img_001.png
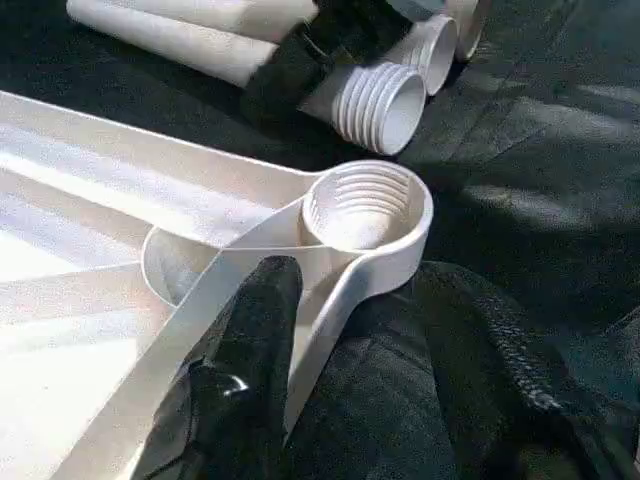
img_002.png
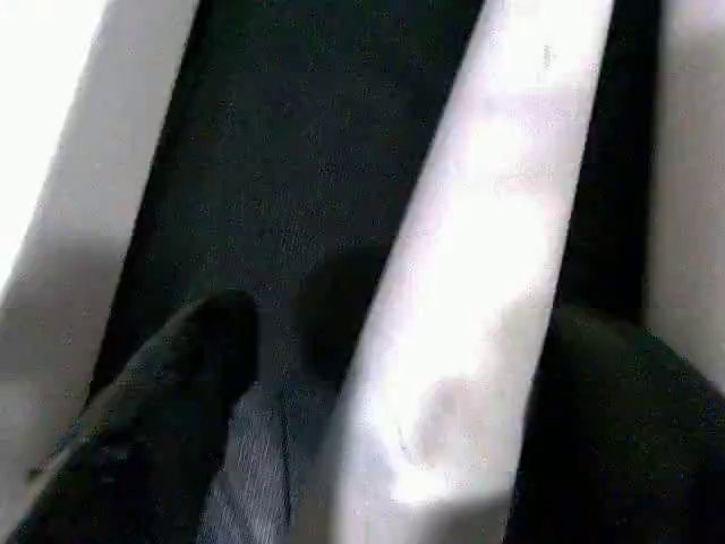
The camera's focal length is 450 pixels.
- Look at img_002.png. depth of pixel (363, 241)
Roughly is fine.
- Approximately 143 millimeters
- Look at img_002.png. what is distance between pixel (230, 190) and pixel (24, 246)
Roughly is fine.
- Approximately 64 millimeters
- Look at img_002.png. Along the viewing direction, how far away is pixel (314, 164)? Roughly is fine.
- Approximately 152 millimeters
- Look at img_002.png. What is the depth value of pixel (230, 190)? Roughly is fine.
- Approximately 152 millimeters
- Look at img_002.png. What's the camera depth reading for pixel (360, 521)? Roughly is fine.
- Approximately 74 millimeters
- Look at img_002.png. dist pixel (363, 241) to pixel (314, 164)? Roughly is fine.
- Approximately 32 millimeters
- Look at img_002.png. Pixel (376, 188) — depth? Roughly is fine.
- Approximately 147 millimeters
